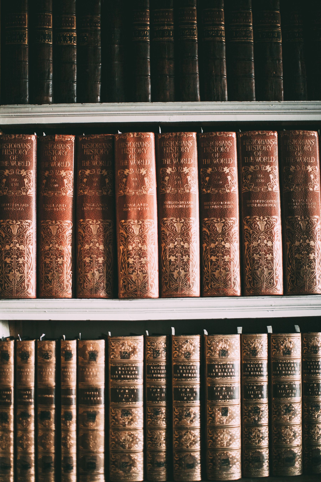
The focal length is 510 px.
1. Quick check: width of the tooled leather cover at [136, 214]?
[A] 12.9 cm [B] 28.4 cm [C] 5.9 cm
[C]
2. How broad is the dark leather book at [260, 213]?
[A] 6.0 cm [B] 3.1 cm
[A]
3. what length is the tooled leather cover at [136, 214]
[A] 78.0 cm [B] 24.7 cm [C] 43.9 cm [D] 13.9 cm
[B]
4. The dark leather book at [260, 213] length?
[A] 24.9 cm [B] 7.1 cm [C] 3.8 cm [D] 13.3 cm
[A]
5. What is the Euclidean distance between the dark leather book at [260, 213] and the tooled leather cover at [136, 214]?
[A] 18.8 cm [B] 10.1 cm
[A]
